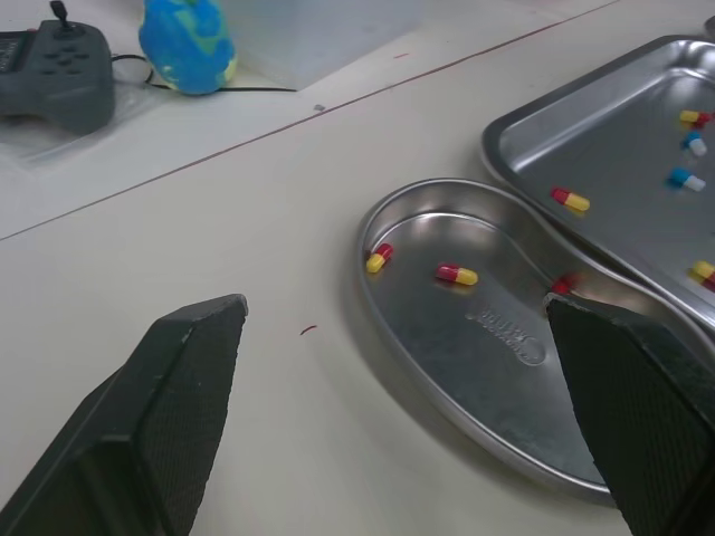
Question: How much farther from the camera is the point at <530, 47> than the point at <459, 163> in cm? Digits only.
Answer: 12

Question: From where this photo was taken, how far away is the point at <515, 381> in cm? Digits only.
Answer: 19

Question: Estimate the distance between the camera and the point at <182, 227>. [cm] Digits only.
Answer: 23

